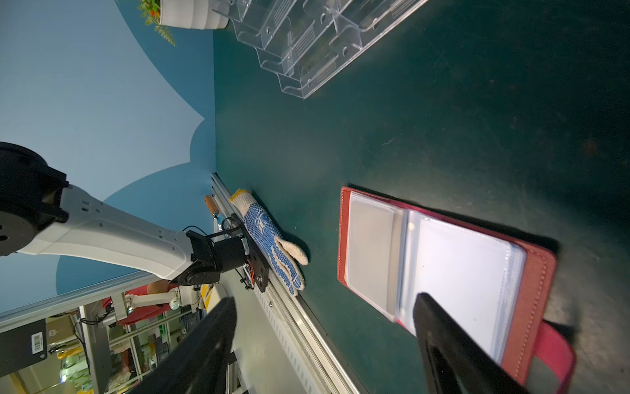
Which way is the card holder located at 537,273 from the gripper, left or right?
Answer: Pretty sure it's right.
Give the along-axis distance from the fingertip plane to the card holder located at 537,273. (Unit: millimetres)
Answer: Close to 27 mm.
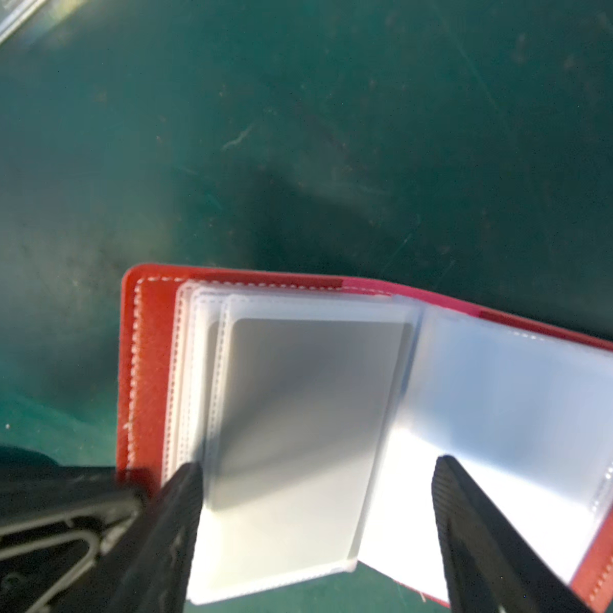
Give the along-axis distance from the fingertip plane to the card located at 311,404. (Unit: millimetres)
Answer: Close to 9 mm.
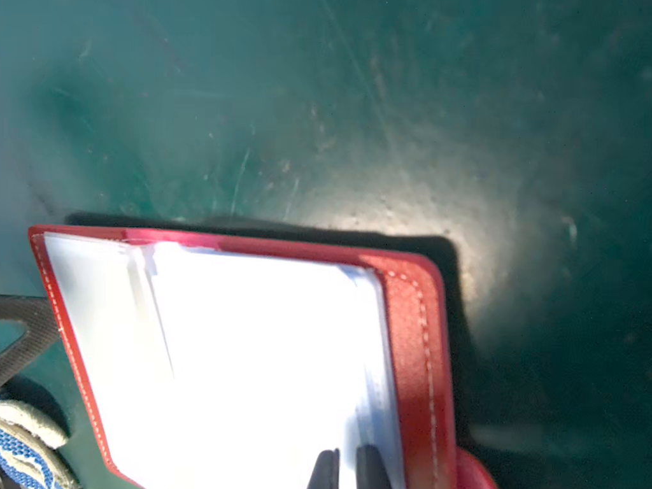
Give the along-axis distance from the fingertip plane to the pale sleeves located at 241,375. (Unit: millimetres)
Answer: Close to 20 mm.
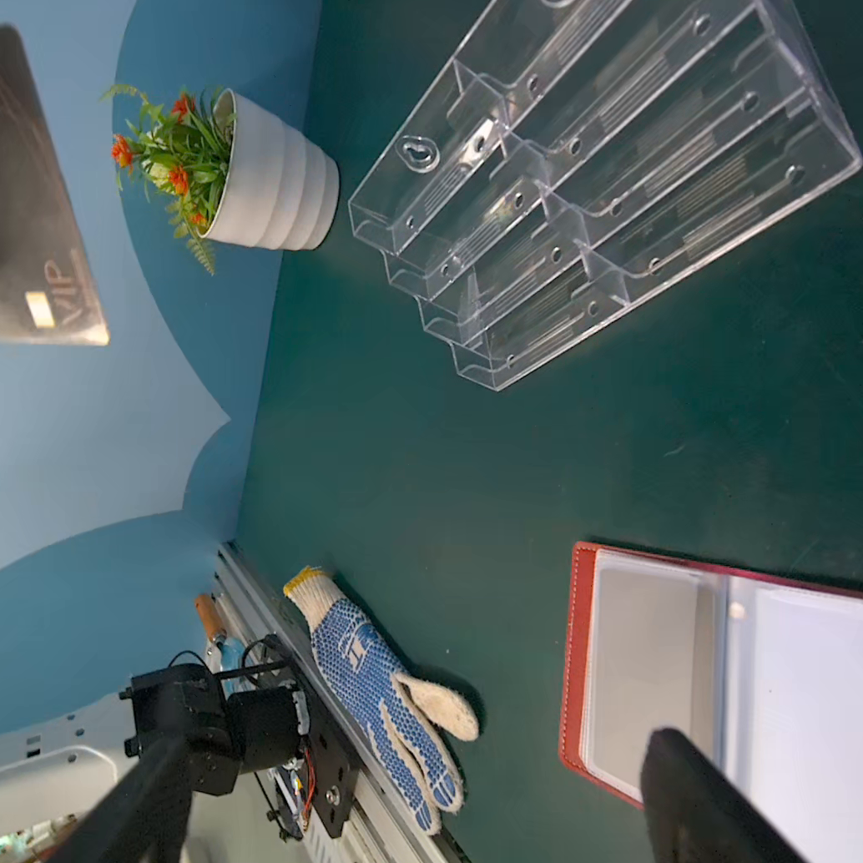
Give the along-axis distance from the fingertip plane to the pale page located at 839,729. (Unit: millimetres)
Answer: Close to 72 mm.
